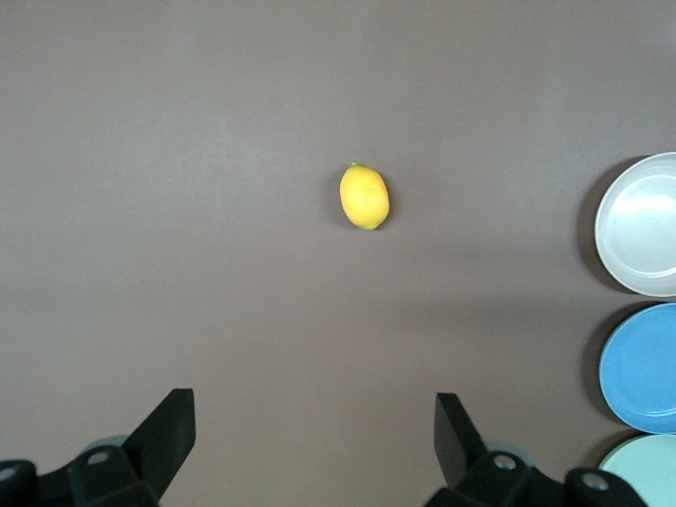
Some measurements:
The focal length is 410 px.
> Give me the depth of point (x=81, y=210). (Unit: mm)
601 mm
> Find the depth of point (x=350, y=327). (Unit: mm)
612 mm
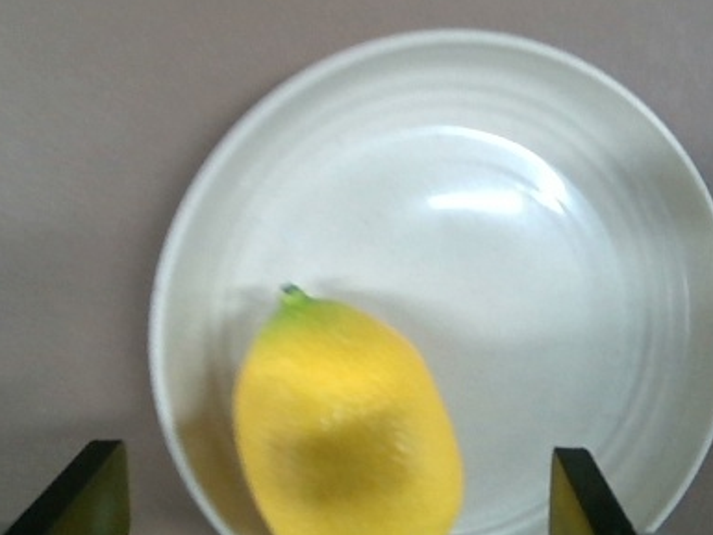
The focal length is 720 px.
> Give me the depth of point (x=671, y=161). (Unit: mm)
240 mm
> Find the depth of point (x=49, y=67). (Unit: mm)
232 mm
